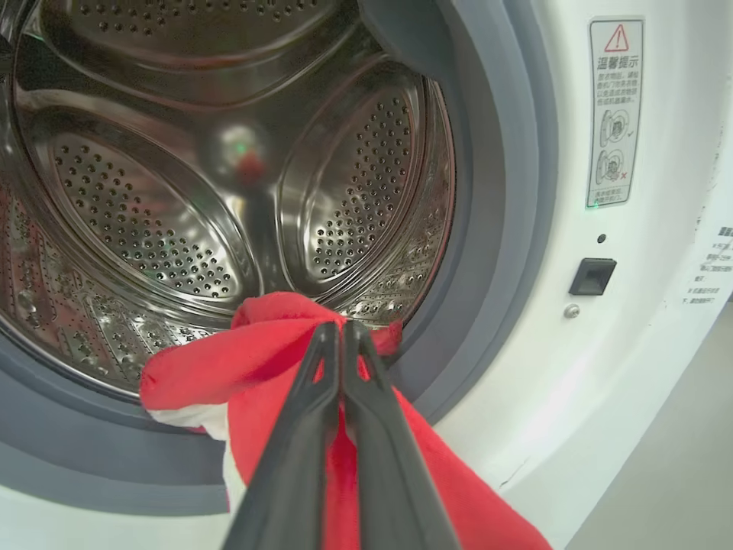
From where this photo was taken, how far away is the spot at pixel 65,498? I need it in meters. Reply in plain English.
From the viewpoint of this photo, the spot at pixel 65,498 is 0.192 meters away.
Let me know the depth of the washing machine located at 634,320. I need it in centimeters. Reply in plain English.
The washing machine located at 634,320 is at a depth of 20.6 centimeters.
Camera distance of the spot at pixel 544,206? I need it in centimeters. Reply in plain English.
The spot at pixel 544,206 appears at a camera distance of 17.1 centimeters.
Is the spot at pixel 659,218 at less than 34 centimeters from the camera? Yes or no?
Yes.
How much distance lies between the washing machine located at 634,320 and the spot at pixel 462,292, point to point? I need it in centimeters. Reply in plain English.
distance from the washing machine located at 634,320 to the spot at pixel 462,292 is roughly 9.8 centimeters
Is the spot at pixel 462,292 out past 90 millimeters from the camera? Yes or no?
Yes.
